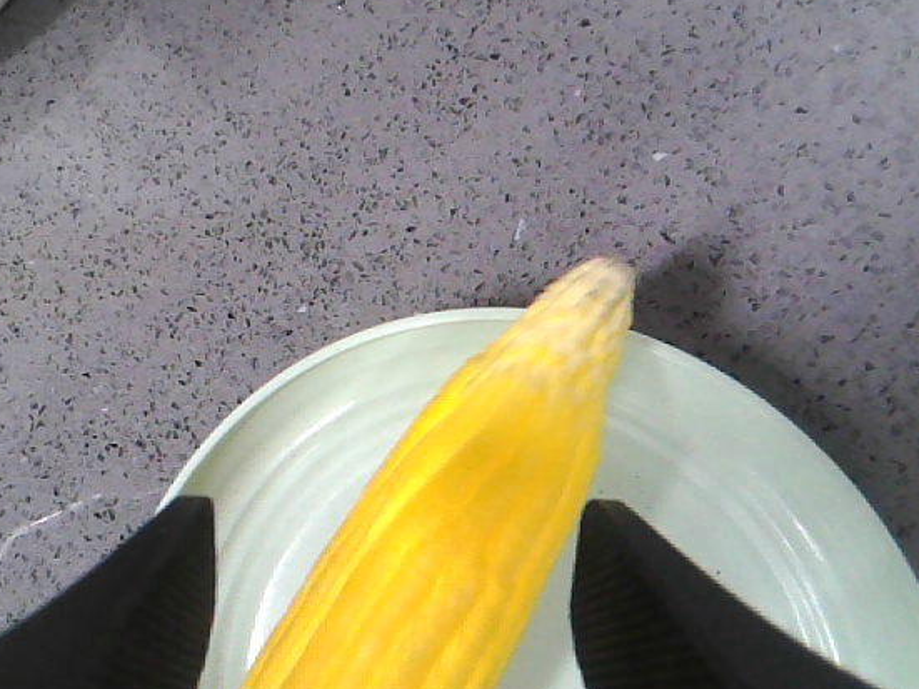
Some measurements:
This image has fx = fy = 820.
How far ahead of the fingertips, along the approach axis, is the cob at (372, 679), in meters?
0.022

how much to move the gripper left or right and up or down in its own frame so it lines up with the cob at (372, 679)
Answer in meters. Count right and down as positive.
[-0.006, 0.042]

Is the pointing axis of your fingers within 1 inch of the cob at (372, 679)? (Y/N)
N.

